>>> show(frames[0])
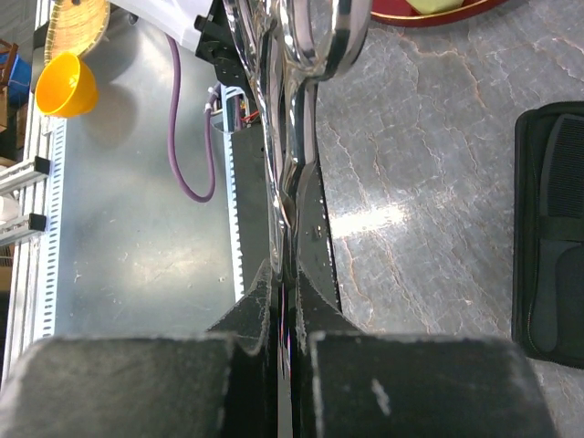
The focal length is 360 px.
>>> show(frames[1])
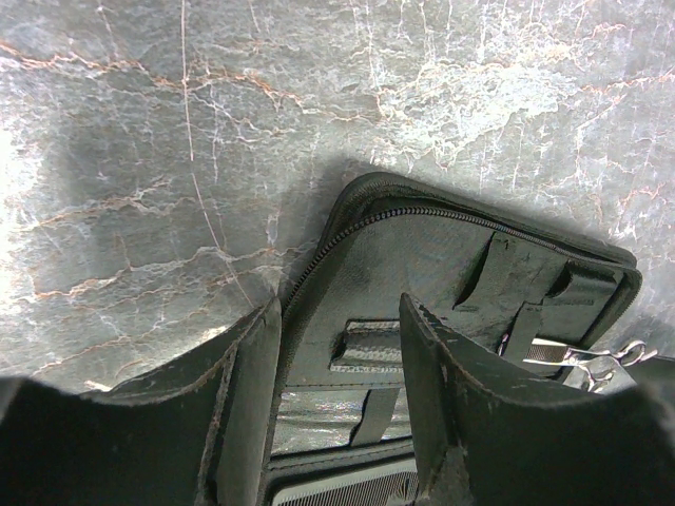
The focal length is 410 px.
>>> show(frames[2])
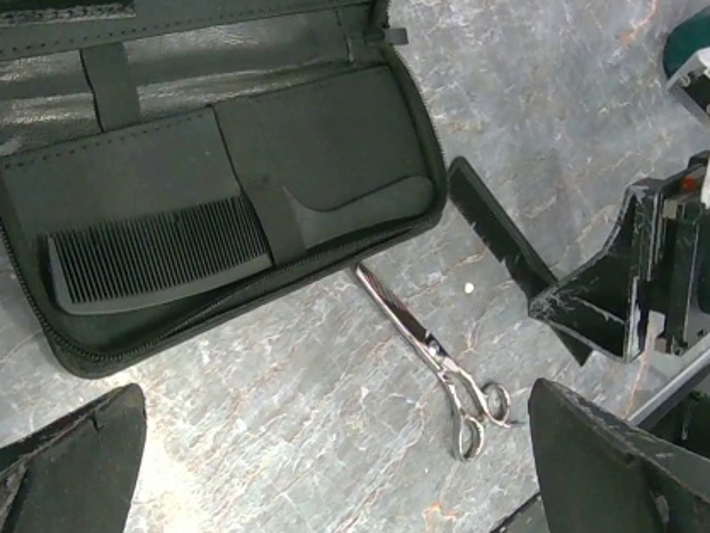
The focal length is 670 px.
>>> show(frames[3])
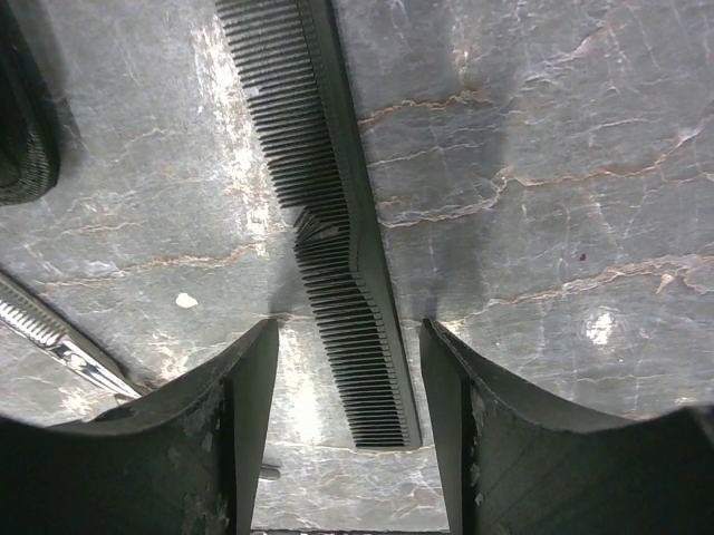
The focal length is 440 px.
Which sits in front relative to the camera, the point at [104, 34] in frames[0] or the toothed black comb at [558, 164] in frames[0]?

That's the toothed black comb at [558, 164] in frames[0].

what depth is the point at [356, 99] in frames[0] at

Estimated at 426 millimetres.

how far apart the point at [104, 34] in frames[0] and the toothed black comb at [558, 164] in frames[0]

Best guess: 689 millimetres.

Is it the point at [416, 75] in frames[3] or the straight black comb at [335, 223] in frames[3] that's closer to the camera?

The closer one is the point at [416, 75] in frames[3].

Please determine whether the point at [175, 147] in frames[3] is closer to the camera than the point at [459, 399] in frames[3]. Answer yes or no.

no

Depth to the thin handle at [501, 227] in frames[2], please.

Close to 421 millimetres.

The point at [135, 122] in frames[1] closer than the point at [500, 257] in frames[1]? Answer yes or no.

yes

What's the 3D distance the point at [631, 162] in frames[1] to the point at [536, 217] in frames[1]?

~77 millimetres

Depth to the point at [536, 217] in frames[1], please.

Its depth is about 208 millimetres.

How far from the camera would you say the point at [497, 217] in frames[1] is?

Roughly 178 millimetres from the viewpoint.

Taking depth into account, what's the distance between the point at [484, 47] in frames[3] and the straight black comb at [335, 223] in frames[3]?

The distance is about 61 millimetres.

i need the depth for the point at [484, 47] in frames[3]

Maybe 105 millimetres.

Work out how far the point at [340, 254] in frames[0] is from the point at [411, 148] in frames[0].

About 139 millimetres apart.

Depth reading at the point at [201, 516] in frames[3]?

It's about 74 millimetres away.

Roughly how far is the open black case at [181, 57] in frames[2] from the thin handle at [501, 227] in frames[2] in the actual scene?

It comes to 223 millimetres.

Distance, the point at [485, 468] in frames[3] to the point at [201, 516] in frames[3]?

I'd say 50 millimetres.

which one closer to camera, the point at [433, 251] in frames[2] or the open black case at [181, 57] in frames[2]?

It's the open black case at [181, 57] in frames[2].

